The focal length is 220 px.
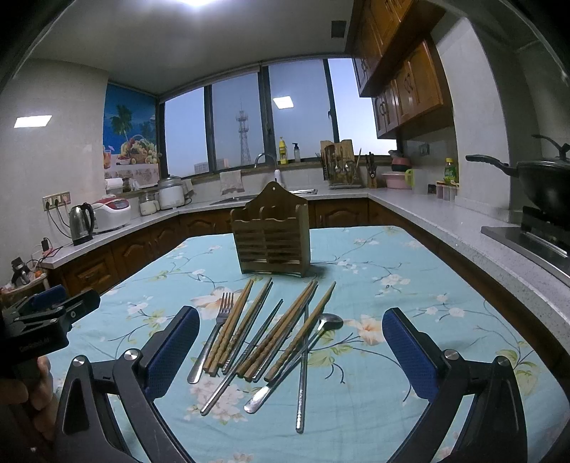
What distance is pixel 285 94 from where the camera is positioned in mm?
1885

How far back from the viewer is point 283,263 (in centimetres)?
43.7

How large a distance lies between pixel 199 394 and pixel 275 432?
0.298 feet

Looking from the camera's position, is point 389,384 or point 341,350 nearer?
point 389,384

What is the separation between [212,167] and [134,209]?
0.945 metres

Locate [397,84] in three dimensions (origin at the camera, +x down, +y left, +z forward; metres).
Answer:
(-1.060, -0.711, 1.033)

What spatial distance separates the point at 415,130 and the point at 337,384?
1.718 metres

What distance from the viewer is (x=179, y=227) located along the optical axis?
5.299ft

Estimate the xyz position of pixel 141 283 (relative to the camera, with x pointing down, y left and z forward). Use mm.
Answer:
(96, 365, 445)

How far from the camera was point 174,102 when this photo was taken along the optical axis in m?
1.990

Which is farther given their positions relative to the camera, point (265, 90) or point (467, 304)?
point (265, 90)

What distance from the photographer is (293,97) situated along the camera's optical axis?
188.6cm

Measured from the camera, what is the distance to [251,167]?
2.011 m

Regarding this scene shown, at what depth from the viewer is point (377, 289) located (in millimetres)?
344

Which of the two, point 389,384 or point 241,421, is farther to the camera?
point 389,384

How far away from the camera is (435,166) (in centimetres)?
126.6

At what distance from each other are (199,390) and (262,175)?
1.972 meters
